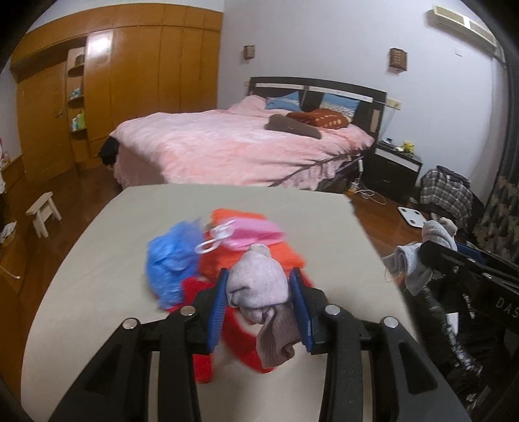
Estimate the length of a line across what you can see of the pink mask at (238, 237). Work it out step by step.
Physical size ≈ 3.8 cm
Edges: (237, 217), (240, 250)
Size in pixels = √((240 − 237)² + (250 − 217)²) = 33 px
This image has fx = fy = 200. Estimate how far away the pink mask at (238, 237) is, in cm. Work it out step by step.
Depth = focal length × physical size / size in pixels = 200 × 3.8 / 33 = 23.0 cm
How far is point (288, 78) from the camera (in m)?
2.073
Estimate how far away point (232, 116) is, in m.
1.560
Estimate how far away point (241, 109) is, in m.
2.144
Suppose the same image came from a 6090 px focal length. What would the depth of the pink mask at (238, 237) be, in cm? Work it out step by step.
Depth = focal length × physical size / size in pixels = 6090 × 3.8 / 33 = 701.3 cm
